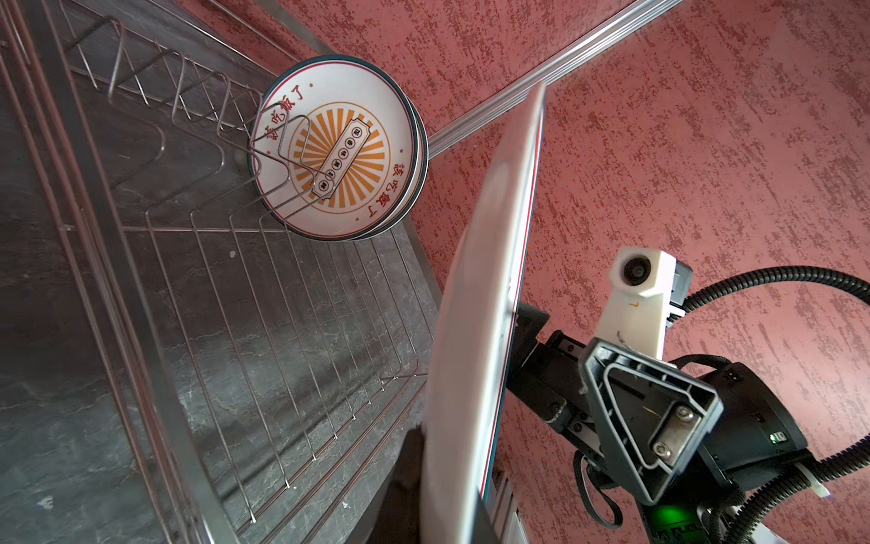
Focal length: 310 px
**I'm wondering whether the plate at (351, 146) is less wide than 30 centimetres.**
yep

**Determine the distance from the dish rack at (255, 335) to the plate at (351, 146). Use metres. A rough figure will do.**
around 0.20 metres

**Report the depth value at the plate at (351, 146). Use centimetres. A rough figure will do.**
around 33 centimetres

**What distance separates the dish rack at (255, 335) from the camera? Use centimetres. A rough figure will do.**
around 28 centimetres

